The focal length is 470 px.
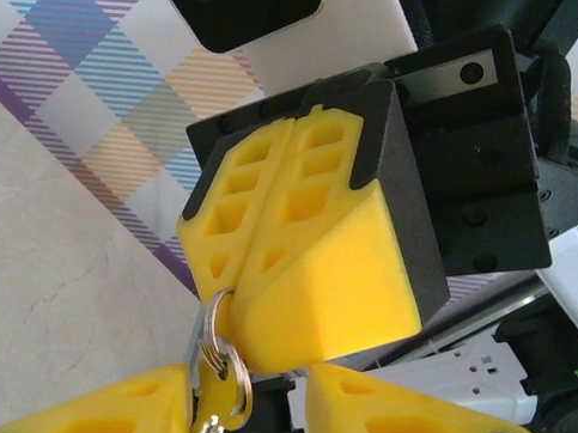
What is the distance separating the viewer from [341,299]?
0.088 metres

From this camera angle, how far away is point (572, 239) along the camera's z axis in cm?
27.0

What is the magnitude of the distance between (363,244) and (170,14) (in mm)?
569

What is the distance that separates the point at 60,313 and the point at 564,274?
42.7 cm

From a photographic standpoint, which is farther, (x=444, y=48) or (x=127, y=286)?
(x=127, y=286)

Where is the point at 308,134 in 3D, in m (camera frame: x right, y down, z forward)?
(0.004, -0.020, 0.115)

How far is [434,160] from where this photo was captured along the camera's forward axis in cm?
13.8

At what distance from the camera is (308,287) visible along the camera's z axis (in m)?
0.085

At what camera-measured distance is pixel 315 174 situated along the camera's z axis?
106 millimetres

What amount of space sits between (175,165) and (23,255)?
25.5 cm

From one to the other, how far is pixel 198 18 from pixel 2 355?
36.8 centimetres

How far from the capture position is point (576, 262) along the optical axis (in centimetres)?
28.6

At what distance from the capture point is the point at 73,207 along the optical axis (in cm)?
55.9

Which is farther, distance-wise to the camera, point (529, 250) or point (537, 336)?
point (537, 336)

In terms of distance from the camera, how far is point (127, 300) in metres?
0.544

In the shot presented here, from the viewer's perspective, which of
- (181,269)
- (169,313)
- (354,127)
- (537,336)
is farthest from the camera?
(181,269)

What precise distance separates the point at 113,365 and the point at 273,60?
42.2 centimetres

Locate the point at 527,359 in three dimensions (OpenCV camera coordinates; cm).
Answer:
(19.3, 11.6, 40.0)

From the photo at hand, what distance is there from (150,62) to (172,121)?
81mm

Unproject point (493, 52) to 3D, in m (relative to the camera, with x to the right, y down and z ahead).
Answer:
(0.053, -0.043, 0.127)

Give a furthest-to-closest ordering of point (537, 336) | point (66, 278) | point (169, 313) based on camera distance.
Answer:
point (169, 313) > point (66, 278) > point (537, 336)

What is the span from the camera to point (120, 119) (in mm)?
627

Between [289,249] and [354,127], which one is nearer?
[289,249]
